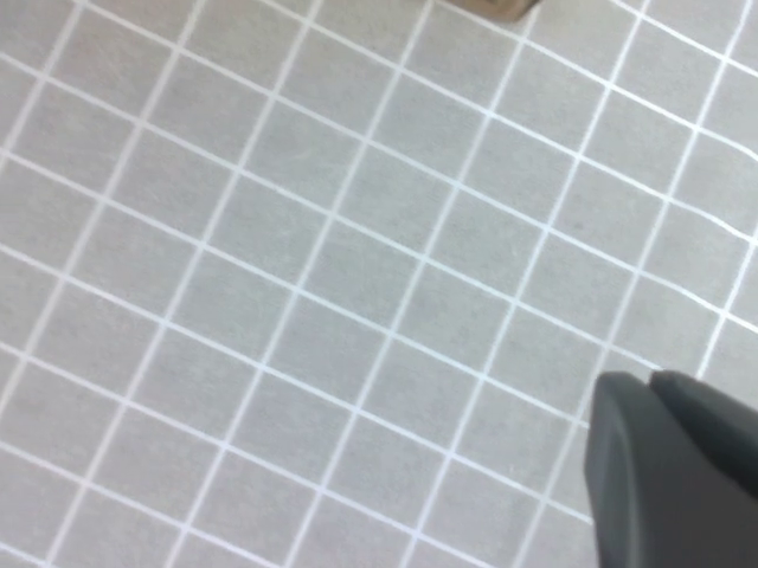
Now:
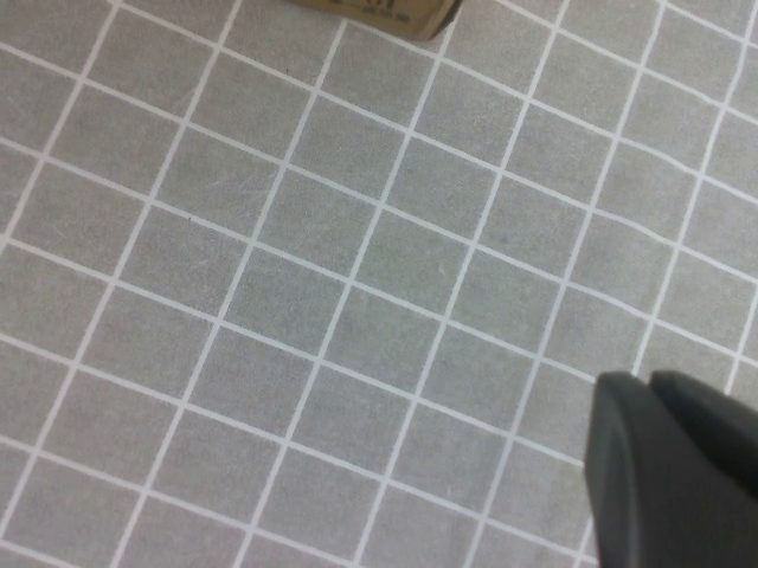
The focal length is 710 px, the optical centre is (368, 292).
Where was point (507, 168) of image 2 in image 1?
[585, 154]
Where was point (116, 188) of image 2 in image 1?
[207, 157]
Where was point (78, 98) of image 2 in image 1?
[175, 67]
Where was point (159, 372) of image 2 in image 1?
[240, 335]
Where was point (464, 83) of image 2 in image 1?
[548, 67]
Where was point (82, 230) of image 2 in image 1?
[173, 195]
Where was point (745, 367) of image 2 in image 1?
out of view
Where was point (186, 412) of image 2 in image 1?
[265, 374]
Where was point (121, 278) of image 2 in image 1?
[209, 243]
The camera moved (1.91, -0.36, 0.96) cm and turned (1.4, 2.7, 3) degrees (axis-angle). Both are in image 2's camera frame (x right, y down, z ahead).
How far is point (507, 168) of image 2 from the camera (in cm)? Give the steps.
In image 1: (585, 154)
Lens distortion: small
With the camera's turn undone = (585, 154) rotated by (-1.4, -2.7, -3) degrees = (541, 163)
Parallax in x = 541 − 507 = 34 px
Pixels from centre = 541 − 368 = 173 px
Depth = (focal length × move right − pixels from centre × move ahead) ÷ parallax = (710 × 1.91 − 173 × 0.96) ÷ 34 = (1356.1 − 166.08) ÷ 34 = 1190.02 ÷ 34 = 35.0 cm
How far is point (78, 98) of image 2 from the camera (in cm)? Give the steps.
In image 1: (175, 67)
Lens distortion: small
With the camera's turn undone = (175, 67) rotated by (-1.4, -2.7, -3) degrees = (129, 94)
Parallax in x = 129 − 78 = 51 px
Pixels from centre = 129 − 368 = -239 px
Depth = (focal length × move right − pixels from centre × move ahead) ÷ parallax = (710 × 1.91 − (-239) × 0.96) ÷ 51 = (1356.1 − (-229.44)) ÷ 51 = 1585.54 ÷ 51 = 31.1 cm
